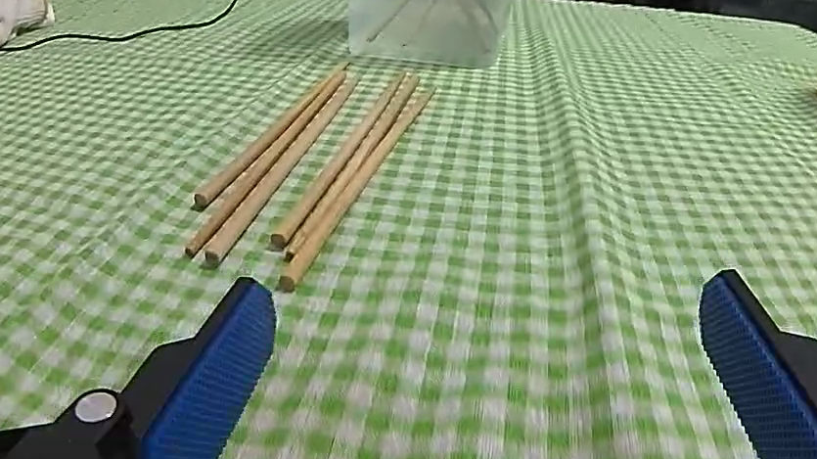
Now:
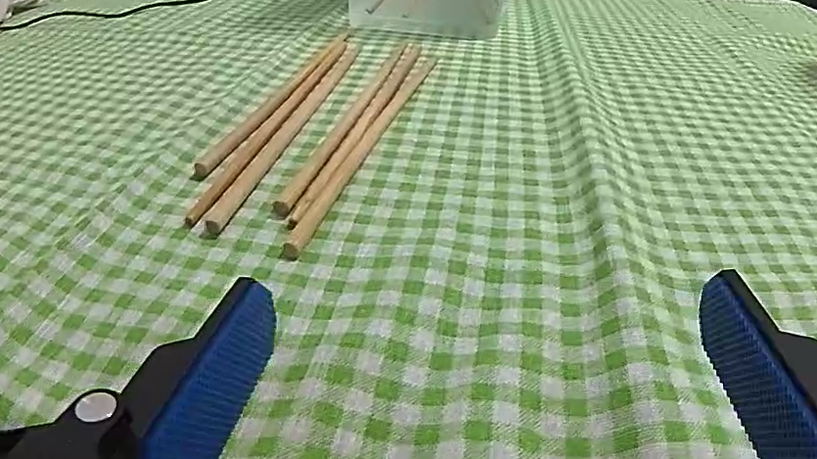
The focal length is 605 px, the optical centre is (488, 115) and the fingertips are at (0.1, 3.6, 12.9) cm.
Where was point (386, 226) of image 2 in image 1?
[380, 259]
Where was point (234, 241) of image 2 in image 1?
[233, 272]
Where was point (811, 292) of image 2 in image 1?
[796, 325]
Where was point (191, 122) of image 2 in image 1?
[192, 152]
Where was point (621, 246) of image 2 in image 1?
[609, 281]
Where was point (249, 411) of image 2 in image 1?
[245, 437]
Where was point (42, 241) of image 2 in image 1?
[46, 268]
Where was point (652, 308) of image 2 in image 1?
[637, 343]
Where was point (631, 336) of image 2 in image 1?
[615, 371]
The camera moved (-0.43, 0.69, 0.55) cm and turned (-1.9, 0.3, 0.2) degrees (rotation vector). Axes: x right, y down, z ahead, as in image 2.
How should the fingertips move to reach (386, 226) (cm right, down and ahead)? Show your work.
Match in image 1: (380, 259)
Lens distortion: too large to triangulate
Estimated depth ≈ 22.6 cm
Right of the camera ≈ -3.9 cm
Down from the camera ≈ 4.3 cm
From the fingertips = (right, down, depth) - fingertips = (-3.9, 4.3, 22.6) - (0.1, 3.6, 12.9) = (-4.0, 0.7, 9.7) cm
Between the fingers? no
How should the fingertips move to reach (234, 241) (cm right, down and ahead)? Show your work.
Match in image 1: (233, 272)
Lens distortion: too large to triangulate
Estimated depth ≈ 20.4 cm
Right of the camera ≈ -9.3 cm
Down from the camera ≈ 4.6 cm
From the fingertips = (right, down, depth) - fingertips = (-9.3, 4.6, 20.4) - (0.1, 3.6, 12.9) = (-9.4, 1.0, 7.5) cm
Between the fingers? no
